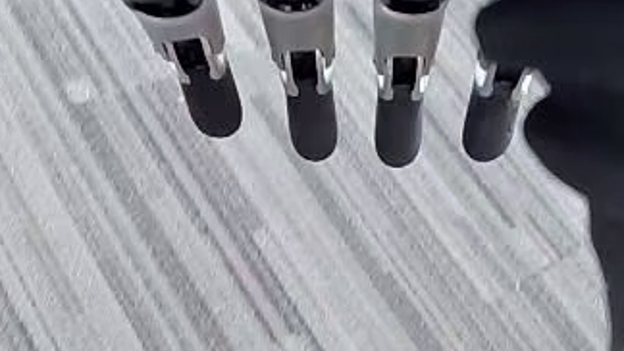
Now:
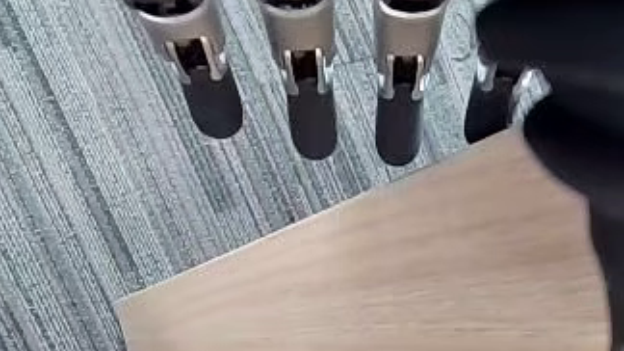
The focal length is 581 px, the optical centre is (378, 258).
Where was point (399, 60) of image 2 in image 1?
on the gripper
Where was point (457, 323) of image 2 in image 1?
out of view
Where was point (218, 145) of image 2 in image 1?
out of view
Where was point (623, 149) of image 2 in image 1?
on the gripper
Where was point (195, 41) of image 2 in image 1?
on the gripper
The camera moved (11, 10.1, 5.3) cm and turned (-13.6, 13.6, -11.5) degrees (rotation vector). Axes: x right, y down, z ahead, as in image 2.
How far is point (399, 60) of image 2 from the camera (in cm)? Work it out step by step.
Same point in image 1: it moves with the camera, so can't triangulate
Depth by eye ≈ 14.2 cm
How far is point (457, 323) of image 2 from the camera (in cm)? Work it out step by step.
Same point in image 1: out of view, so can't triangulate
Depth by eye ≈ 13.7 cm
